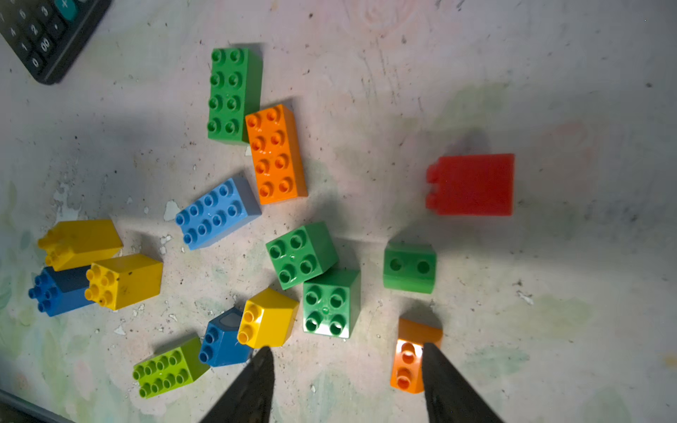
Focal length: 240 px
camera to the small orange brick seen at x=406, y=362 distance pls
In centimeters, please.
15.0
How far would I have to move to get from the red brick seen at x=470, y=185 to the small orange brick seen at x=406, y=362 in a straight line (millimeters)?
108
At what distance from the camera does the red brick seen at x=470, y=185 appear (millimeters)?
136
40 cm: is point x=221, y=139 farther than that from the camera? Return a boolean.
false
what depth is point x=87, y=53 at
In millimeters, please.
250
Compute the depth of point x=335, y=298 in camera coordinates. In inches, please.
6.0
